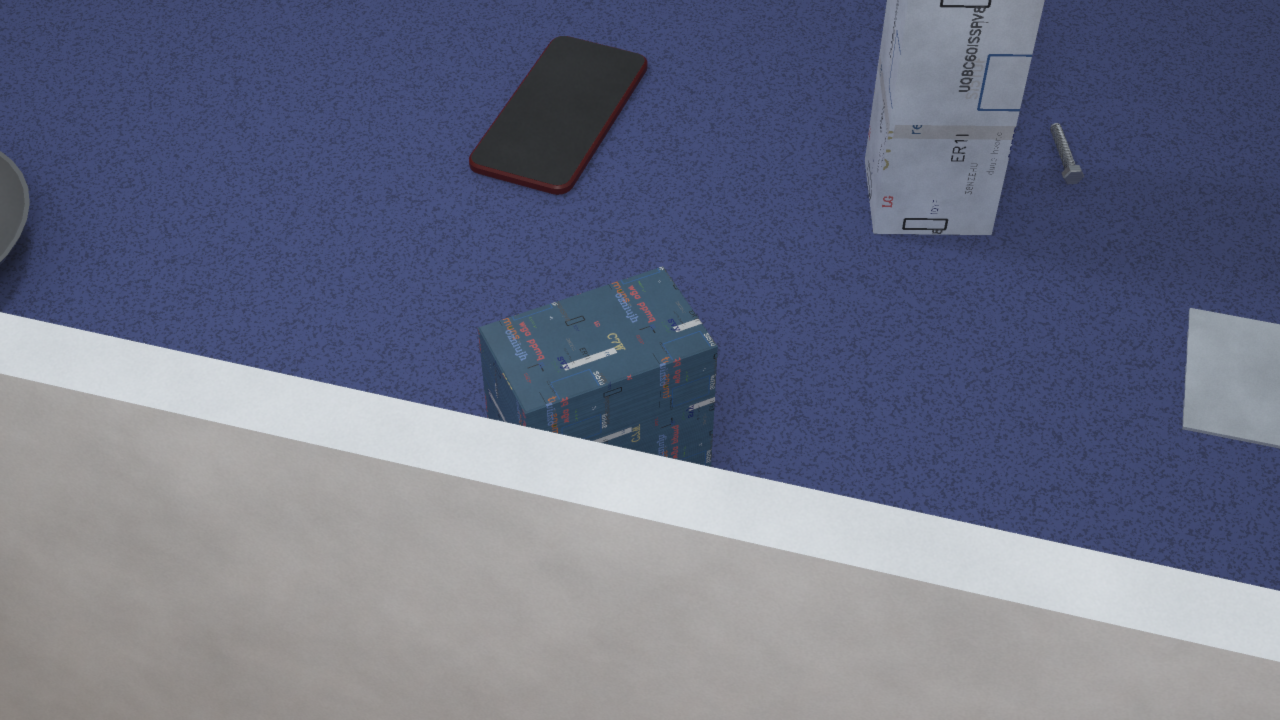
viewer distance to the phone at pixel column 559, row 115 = 1115 millimeters
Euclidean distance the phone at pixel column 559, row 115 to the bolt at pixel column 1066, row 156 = 346 millimeters
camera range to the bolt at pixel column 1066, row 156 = 1085 millimeters
